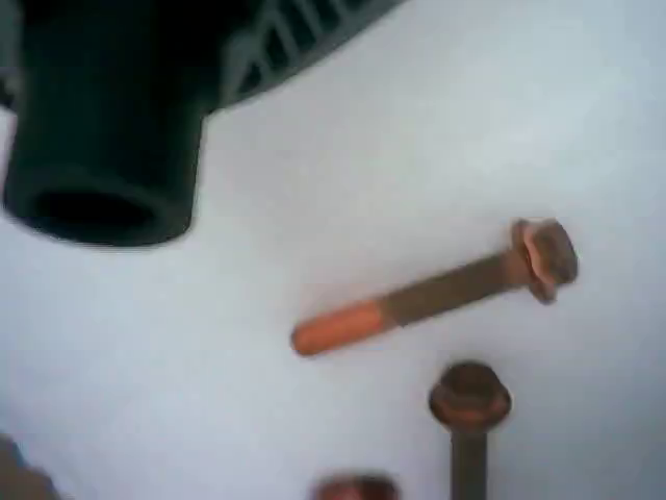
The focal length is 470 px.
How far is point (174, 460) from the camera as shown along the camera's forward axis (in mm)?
209

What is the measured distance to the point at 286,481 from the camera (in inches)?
8.42

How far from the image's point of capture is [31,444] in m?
0.198

